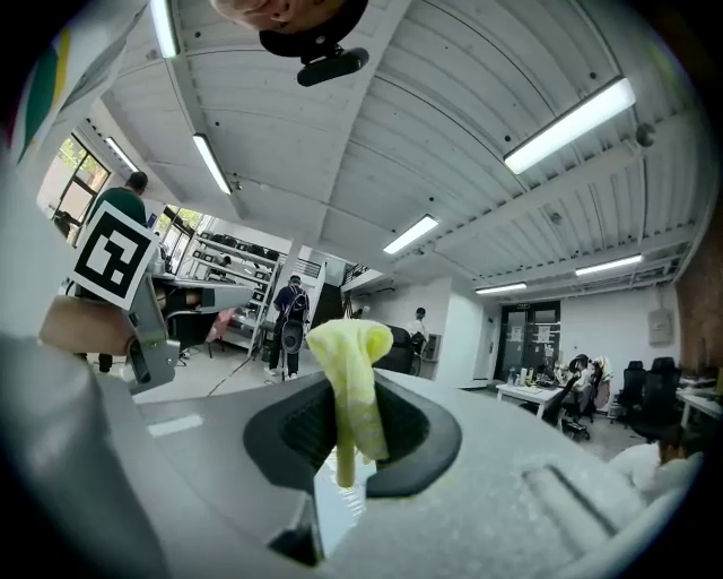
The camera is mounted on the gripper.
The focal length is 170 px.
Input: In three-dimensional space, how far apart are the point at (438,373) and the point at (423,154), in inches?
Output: Around 155.1 in.
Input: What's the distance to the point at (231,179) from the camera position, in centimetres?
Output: Around 225.3 cm.
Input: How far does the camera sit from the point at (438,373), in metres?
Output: Around 3.273 m.
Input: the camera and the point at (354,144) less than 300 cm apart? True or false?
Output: True.
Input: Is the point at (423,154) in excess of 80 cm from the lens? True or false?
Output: True.
